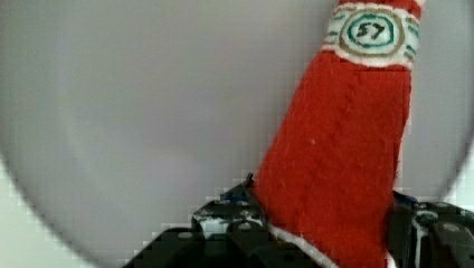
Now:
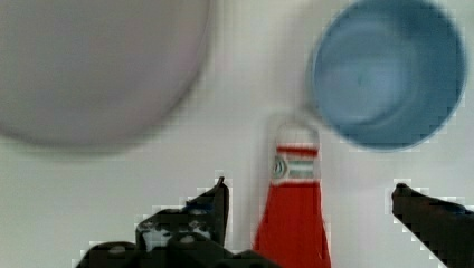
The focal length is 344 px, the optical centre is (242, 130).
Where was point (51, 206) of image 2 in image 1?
out of view
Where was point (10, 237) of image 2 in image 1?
out of view
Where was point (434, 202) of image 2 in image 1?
on the gripper
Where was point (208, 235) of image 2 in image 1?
on the gripper
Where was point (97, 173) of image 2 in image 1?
out of view
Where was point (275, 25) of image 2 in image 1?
out of view
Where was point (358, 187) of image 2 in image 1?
out of view
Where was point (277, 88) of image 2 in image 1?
out of view
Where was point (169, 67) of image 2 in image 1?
out of view
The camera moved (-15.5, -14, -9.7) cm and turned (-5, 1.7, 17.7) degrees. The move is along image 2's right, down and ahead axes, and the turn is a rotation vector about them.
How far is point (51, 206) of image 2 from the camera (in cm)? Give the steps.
Same point in image 1: out of view, so can't triangulate
Depth ≈ 27.1 cm
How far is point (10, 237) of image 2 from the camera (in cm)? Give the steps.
Same point in image 1: out of view, so can't triangulate
Depth ≈ 26.9 cm
